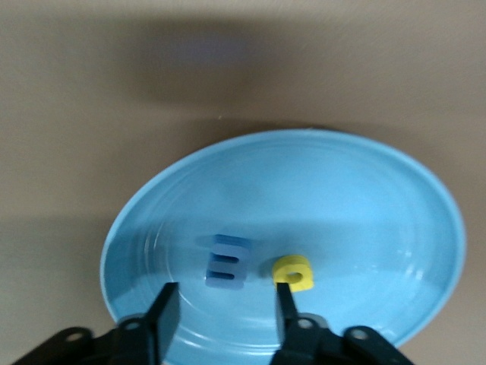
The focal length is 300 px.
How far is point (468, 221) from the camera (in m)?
0.18
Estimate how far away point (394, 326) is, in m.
0.19
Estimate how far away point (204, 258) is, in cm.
17.6
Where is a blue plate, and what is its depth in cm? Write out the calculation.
Position in the image: (338, 199)
Edges: (101, 271), (461, 220)
Size in pixels = sqrt((461 - 101)^2 + (271 - 220)^2) = 364 px
Real size ≈ 18.1 cm
Distance = focal length * real size / size in pixels = 300 * 18.1 / 364 = 14.9 cm
